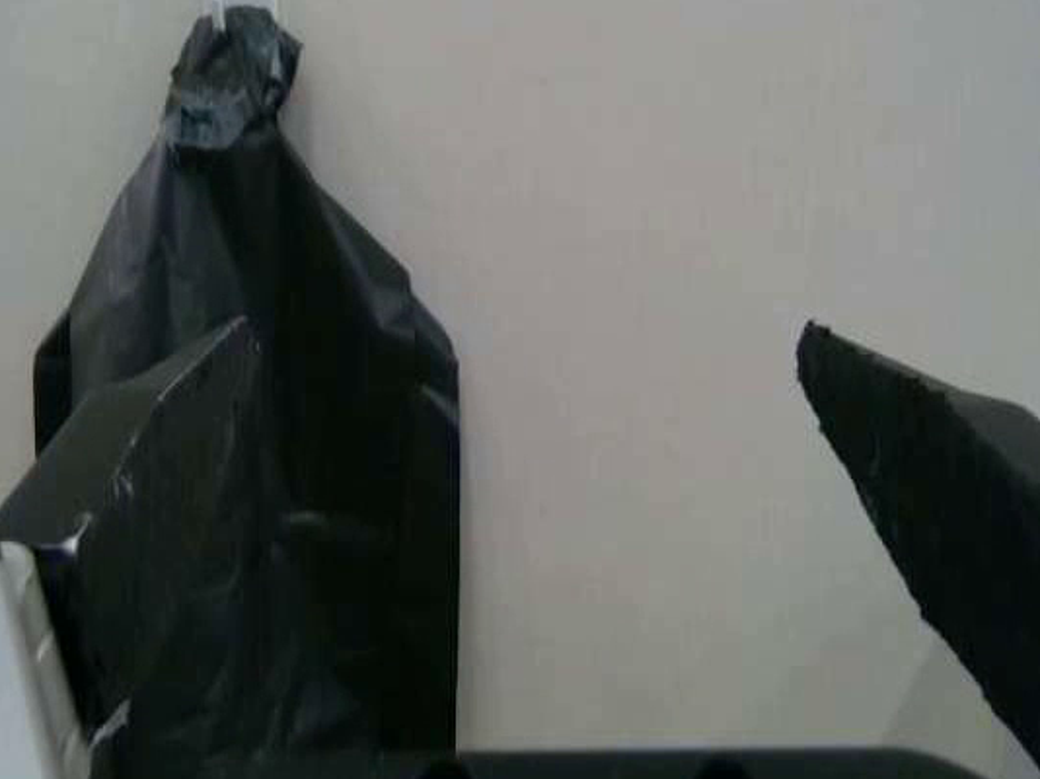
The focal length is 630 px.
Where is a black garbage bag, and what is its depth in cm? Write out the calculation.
Pixel: (326, 653)
Endpoints: (36, 397), (456, 397)
Apparent size = 456 − 36 = 420 px
True size ≈ 30.0 cm
Depth = focal length × true size / apparent size = 630 × 30.0 / 420 = 45.0 cm
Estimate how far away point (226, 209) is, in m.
0.383
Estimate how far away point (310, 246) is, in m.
0.409
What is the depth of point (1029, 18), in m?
0.370
